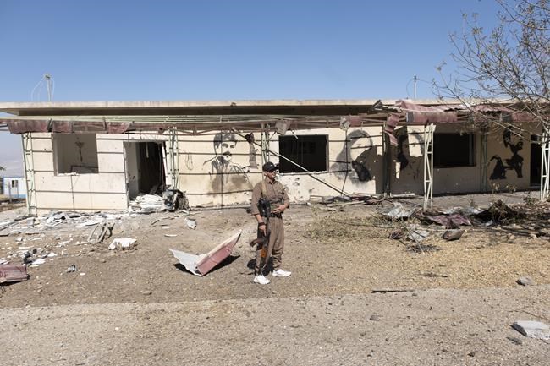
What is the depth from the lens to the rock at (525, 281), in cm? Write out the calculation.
Edges: (515, 282), (534, 282)
Physical span across the view ≈ 26.1 cm
Span in pixels = 534 − 515 = 19 px
Focal length ≈ 370 px
Distance from the camera = focal length × physical span ÷ span in pixels = 370 × 26.1 ÷ 19 = 508.3 cm
